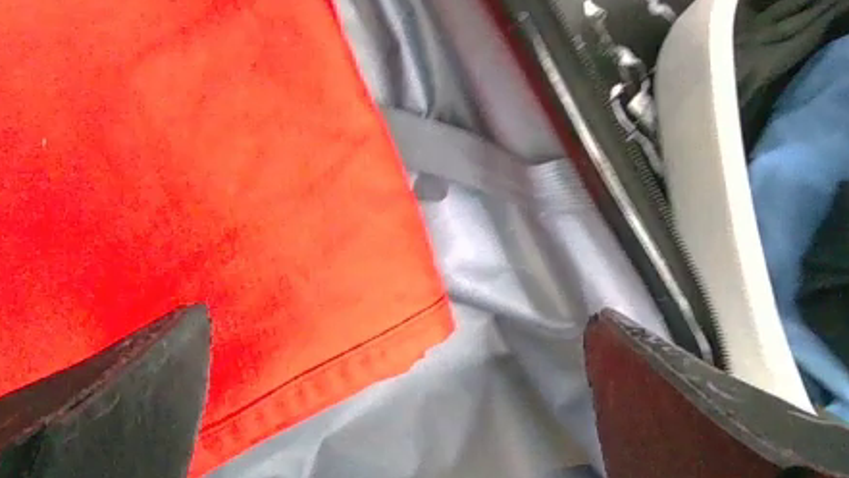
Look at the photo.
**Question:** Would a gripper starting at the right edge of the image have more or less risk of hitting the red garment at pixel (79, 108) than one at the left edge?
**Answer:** less

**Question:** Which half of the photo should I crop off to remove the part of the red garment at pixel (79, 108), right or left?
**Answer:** left

